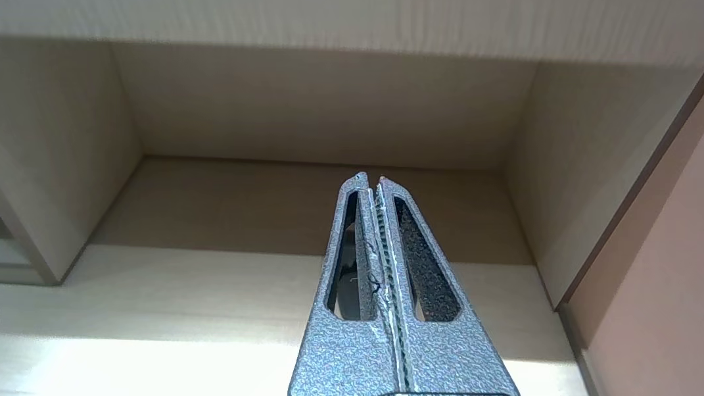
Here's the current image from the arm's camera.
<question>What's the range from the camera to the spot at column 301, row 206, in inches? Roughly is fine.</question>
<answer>roughly 48in</answer>
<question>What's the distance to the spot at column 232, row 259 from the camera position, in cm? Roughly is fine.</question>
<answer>roughly 106cm</answer>
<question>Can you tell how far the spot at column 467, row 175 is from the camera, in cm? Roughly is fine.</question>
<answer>roughly 137cm</answer>
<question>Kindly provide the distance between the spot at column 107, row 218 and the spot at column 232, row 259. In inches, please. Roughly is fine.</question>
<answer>roughly 15in</answer>
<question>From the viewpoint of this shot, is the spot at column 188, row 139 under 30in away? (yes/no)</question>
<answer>no</answer>
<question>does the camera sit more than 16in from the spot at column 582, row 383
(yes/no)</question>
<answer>yes</answer>
